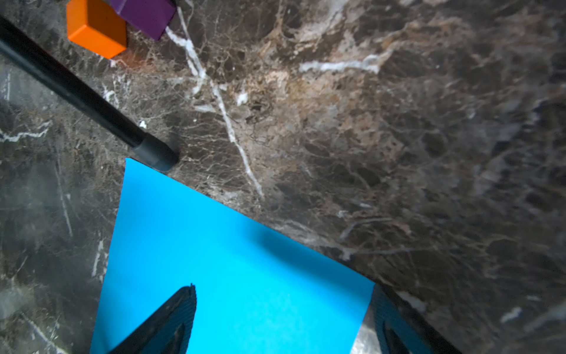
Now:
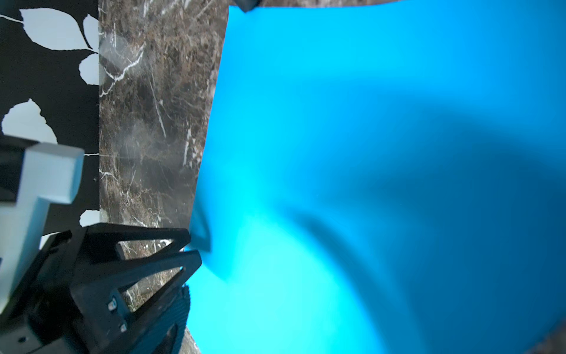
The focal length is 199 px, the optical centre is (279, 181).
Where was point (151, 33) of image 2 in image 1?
[60, 116]
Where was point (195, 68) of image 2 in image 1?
[110, 183]
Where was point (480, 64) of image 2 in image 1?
[317, 297]
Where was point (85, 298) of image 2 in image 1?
out of view
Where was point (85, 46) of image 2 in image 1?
out of view
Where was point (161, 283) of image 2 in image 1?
out of view
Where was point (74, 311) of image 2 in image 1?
out of view
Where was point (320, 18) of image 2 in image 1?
[223, 208]
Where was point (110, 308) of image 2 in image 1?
out of view
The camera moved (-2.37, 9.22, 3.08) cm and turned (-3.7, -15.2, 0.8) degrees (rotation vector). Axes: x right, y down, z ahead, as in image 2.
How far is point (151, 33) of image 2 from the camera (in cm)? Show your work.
Match in image 1: (60, 116)
Lens distortion: small, but non-square pixels can throw off triangulation
Depth by eye ~ 25.2 cm
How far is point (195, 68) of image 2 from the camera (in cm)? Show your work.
Match in image 1: (110, 183)
Lens distortion: small, but non-square pixels can throw off triangulation
Depth by eye ~ 19.1 cm
